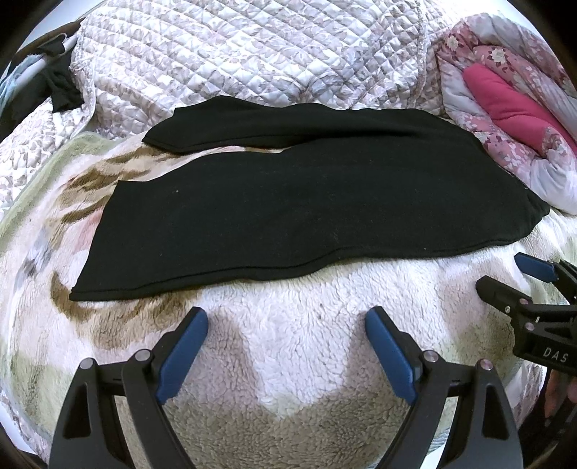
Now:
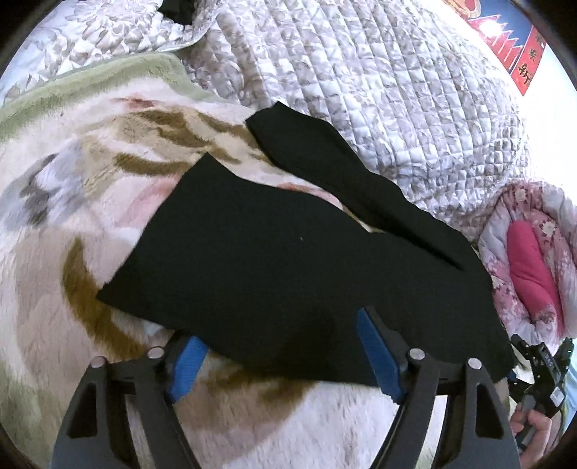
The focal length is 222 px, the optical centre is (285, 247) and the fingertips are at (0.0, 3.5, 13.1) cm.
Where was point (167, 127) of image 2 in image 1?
[89, 183]
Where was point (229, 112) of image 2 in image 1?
[130, 143]
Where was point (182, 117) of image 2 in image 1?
[96, 170]
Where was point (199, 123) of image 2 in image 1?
[109, 166]
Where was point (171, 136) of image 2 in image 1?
[93, 186]
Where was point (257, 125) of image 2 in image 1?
[153, 138]
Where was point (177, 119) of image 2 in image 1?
[93, 174]
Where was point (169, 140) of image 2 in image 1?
[92, 189]
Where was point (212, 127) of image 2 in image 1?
[120, 162]
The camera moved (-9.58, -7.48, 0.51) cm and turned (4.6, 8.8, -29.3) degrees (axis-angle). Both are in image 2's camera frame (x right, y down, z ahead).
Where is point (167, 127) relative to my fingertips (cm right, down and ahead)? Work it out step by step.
Match in image 1: (89, 183)
Lens distortion: too large to triangulate
Depth ≈ 15.4 cm
Right of the camera ≈ -10.3 cm
Down from the camera ≈ -10.6 cm
Offset = (right, down, depth) - fingertips = (-10.3, -10.6, 15.4) - (0.0, 3.5, 13.1) = (-10.3, -14.1, 2.3) cm
Between the fingers? no
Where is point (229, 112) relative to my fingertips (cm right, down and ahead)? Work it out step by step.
Match in image 1: (130, 143)
Lens distortion: too large to triangulate
Depth ≈ 21.7 cm
Right of the camera ≈ -6.4 cm
Down from the camera ≈ -15.7 cm
Offset = (right, down, depth) - fingertips = (-6.4, -15.7, 21.7) - (0.0, 3.5, 13.1) = (-6.4, -19.2, 8.6) cm
Between the fingers? no
